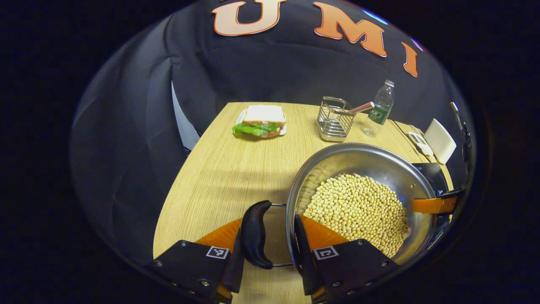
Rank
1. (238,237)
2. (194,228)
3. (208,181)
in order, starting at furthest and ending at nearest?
(208,181) > (194,228) > (238,237)

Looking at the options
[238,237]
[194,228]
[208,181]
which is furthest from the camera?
[208,181]

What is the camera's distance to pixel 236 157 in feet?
0.866

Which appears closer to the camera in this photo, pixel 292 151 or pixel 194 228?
pixel 194 228

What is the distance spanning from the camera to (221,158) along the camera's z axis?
0.263 metres

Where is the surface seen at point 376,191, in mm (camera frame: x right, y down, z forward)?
(185, 75, 169)

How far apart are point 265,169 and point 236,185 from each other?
6.3 cm

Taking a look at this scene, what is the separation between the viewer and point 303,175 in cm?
14.5

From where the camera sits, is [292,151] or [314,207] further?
[292,151]

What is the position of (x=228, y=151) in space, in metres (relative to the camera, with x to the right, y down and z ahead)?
(-0.088, -0.005, 0.278)

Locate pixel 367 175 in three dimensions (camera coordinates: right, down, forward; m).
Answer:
(0.180, 0.047, 0.196)

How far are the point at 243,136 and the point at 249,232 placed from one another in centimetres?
25.8

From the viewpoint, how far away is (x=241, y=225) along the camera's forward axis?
10.2cm

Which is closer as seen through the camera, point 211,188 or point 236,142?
point 211,188

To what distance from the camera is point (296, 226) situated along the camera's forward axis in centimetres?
10.3

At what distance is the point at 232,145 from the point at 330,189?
0.737 ft

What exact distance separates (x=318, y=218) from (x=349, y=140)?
245 millimetres

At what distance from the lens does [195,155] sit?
0.271 meters

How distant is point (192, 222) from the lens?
162mm

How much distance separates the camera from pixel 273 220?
0.576 feet

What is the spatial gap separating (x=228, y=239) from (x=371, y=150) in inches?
9.44

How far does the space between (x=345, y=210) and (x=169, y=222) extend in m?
0.289

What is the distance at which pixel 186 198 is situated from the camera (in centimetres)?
19.4
